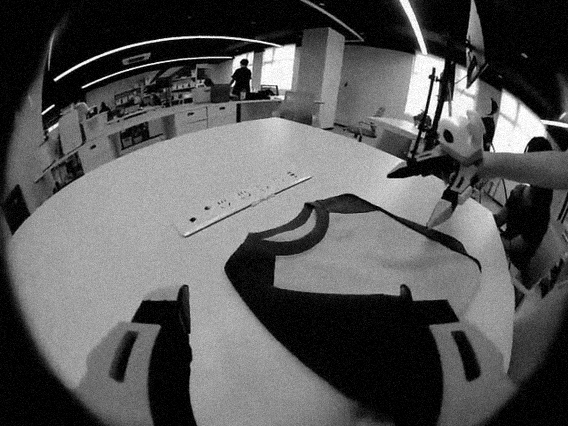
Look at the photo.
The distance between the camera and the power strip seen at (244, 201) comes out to 0.322 meters.
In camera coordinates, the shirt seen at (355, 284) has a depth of 0.201 meters.
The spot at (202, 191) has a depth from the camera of 0.334 meters.
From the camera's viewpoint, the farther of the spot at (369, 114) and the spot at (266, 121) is the spot at (369, 114).
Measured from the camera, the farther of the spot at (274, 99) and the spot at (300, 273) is the spot at (274, 99).
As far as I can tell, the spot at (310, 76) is 3.425 meters from the camera.
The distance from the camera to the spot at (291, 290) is 0.187 meters.
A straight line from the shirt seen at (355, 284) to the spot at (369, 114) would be 4.928 meters long.
